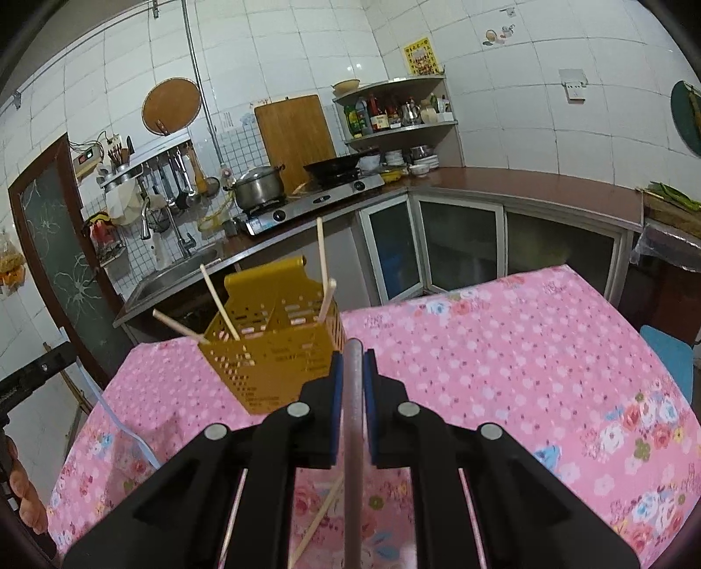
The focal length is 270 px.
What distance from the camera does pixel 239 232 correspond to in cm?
136.0

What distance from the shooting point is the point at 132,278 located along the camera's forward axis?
123.5cm

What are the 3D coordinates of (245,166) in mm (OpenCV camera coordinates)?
(-623, -712, 1390)

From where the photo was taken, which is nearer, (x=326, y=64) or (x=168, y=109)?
(x=168, y=109)

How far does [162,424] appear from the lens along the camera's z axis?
31.4 centimetres

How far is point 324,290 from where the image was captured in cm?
29.8

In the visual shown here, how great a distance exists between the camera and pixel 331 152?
1596 millimetres

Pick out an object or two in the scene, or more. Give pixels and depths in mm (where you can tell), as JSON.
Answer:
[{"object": "basket", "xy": [280, 363], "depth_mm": 269}, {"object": "blue stool", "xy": [670, 350]}, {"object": "grey metal spoon", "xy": [352, 437], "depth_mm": 103}]

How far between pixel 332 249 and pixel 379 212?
0.945ft

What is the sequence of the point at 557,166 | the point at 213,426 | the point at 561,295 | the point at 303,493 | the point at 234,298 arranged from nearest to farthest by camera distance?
the point at 213,426, the point at 303,493, the point at 234,298, the point at 561,295, the point at 557,166

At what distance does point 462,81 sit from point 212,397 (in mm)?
1853

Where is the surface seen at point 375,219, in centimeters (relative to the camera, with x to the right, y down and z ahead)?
(11.9, -33.2, 127.3)

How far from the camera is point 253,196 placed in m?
1.137

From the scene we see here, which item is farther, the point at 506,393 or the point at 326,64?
the point at 326,64

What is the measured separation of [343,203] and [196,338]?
107.8cm

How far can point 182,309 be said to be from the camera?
3.326ft

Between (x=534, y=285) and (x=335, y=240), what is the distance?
988mm

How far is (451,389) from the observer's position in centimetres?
28.5
